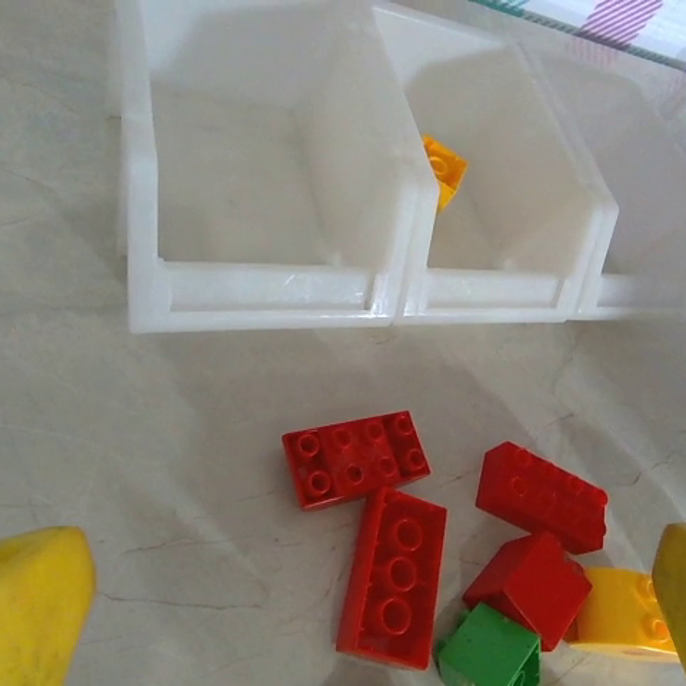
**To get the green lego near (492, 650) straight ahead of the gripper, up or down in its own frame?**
Down

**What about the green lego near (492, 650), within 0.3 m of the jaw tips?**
Yes

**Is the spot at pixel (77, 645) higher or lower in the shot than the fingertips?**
Lower

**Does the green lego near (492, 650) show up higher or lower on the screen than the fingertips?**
Lower

